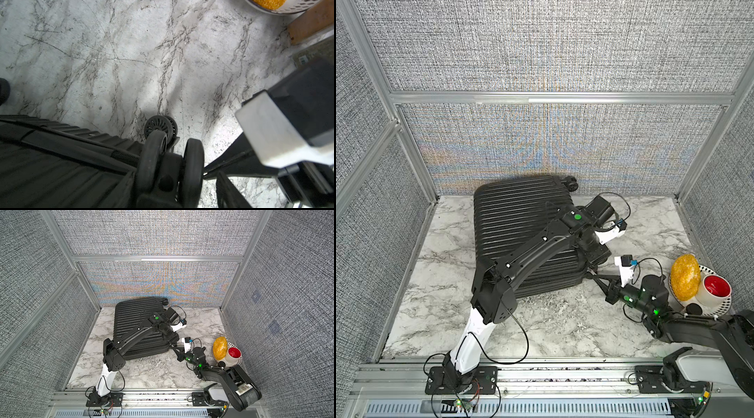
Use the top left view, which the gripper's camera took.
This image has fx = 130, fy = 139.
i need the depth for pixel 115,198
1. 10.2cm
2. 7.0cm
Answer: 2
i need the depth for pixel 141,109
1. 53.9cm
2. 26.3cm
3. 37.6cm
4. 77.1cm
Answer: 2
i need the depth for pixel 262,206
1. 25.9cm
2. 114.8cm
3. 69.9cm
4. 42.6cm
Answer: 1
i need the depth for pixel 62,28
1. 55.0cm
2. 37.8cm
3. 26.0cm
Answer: 3
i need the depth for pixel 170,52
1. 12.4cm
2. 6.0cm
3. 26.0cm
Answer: 3
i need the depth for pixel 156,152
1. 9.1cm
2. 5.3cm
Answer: 1
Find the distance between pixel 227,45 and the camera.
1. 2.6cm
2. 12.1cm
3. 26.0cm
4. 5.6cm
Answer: 3
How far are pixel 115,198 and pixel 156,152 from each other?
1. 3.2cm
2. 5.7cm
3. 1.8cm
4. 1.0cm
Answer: 1
